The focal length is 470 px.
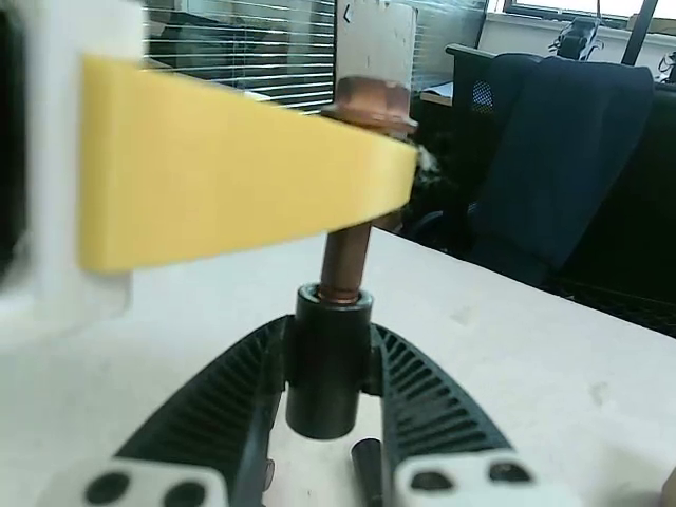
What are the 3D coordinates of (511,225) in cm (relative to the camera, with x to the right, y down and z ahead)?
(17.6, -3.0, 51.2)

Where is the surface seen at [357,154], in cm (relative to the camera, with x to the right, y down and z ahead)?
(0.2, -1.8, 8.6)

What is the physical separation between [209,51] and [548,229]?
2.420ft

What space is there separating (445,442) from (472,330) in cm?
32.0

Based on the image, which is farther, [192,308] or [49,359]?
[192,308]

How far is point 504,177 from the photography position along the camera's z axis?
50.9 centimetres

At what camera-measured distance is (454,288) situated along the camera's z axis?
0.447 meters

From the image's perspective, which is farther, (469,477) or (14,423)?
(14,423)

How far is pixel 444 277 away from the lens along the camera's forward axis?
18.34 inches

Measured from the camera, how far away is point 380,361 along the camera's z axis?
4.60 inches

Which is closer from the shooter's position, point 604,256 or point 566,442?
point 566,442

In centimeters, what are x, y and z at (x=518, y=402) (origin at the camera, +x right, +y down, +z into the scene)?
(11.5, 10.1, 32.3)

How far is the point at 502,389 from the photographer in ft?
1.092

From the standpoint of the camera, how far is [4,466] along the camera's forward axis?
9.12 inches

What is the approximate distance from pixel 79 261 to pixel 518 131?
502 mm

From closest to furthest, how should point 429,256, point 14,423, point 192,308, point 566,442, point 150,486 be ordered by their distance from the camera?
point 150,486 < point 14,423 < point 566,442 < point 192,308 < point 429,256

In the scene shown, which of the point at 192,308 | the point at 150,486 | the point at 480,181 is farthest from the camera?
the point at 480,181

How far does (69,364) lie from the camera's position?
0.977 ft

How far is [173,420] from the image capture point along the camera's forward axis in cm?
8.8

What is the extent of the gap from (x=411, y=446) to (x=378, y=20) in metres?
1.259

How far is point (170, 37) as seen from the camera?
0.856 m
